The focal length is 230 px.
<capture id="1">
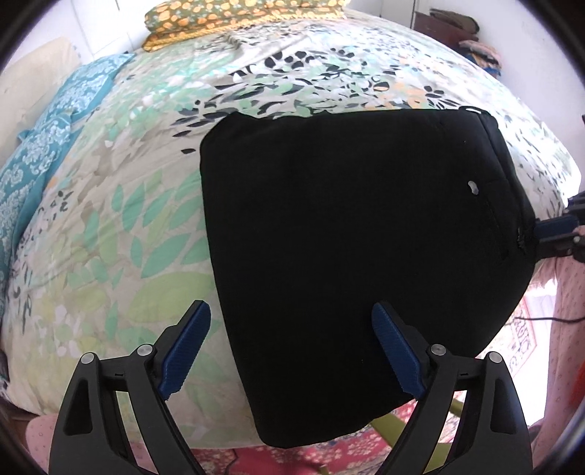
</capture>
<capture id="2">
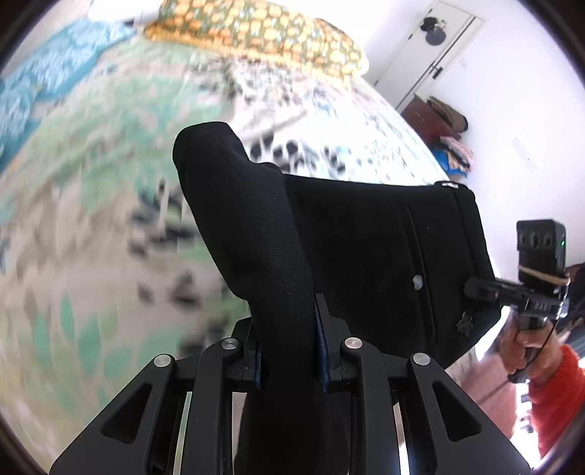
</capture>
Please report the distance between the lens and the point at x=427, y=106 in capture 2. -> Somewhere near 56.7 inches.
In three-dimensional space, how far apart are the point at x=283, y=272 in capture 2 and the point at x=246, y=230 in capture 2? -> Looks like 0.9 inches.
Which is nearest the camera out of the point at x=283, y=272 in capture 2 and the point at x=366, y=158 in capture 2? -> The nearer one is the point at x=283, y=272 in capture 2.
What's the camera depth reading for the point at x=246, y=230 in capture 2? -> Its depth is about 3.8 inches.
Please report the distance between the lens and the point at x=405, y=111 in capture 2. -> About 65.2 inches from the camera.
